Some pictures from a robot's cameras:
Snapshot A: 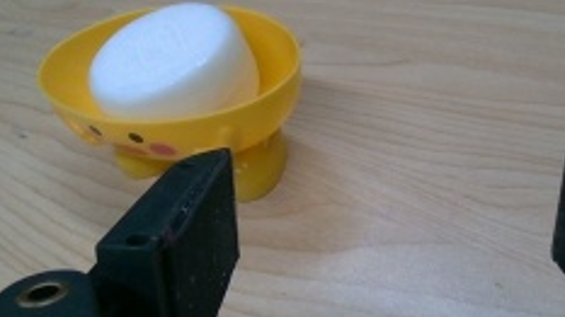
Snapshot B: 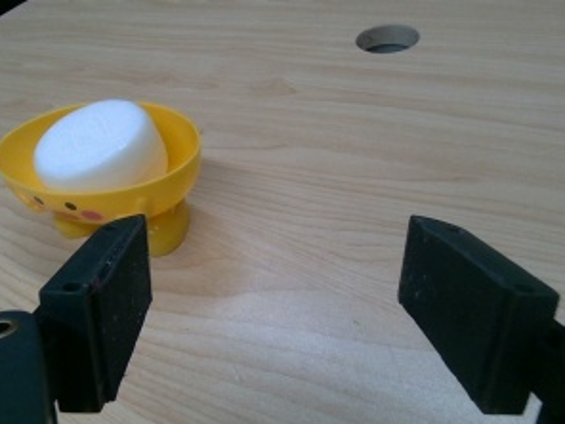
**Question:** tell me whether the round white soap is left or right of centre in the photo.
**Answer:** left

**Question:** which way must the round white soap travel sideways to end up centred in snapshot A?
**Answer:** right

